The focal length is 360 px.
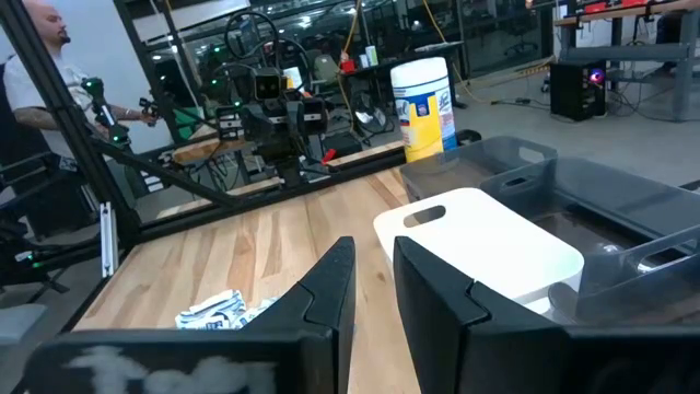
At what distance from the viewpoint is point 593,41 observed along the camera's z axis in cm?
339.5

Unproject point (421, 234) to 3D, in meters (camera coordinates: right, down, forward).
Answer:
(0.092, 0.046, 0.437)

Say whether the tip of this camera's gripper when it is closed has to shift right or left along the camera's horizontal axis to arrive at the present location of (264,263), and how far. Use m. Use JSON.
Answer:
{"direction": "left", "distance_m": 0.140}

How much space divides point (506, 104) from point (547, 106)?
50.4 centimetres

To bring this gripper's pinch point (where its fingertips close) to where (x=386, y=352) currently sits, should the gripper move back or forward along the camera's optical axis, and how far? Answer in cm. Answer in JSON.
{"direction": "forward", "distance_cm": 23.4}

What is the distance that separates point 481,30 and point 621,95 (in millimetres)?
1730

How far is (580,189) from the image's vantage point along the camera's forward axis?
1.475ft

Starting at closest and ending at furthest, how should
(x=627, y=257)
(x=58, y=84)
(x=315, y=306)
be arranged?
(x=315, y=306) → (x=627, y=257) → (x=58, y=84)

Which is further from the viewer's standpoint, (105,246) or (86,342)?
(105,246)

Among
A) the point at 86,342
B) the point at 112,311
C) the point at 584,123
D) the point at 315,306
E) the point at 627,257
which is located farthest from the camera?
the point at 584,123

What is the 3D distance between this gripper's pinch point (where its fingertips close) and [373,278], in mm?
356

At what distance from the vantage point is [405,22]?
374.3cm

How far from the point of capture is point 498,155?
59.1cm

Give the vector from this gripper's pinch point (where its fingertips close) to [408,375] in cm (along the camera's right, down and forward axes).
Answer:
(4.4, 14.0, 20.5)

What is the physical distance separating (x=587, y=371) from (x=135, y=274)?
28.75 inches

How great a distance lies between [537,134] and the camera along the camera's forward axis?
3122 mm

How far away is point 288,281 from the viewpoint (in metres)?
0.50

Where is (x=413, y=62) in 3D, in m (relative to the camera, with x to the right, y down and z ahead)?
(0.126, -0.250, 0.664)

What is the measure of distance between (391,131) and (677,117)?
7.537 ft

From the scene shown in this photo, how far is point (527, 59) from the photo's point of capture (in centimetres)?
443.5

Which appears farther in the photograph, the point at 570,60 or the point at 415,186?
the point at 570,60

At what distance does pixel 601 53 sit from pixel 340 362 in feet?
13.16

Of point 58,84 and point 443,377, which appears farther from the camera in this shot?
point 58,84

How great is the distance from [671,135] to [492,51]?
232.9 cm

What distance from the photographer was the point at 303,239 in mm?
596

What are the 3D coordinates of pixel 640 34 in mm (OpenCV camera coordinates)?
(2690, -1485, 3224)

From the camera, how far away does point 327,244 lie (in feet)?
1.84
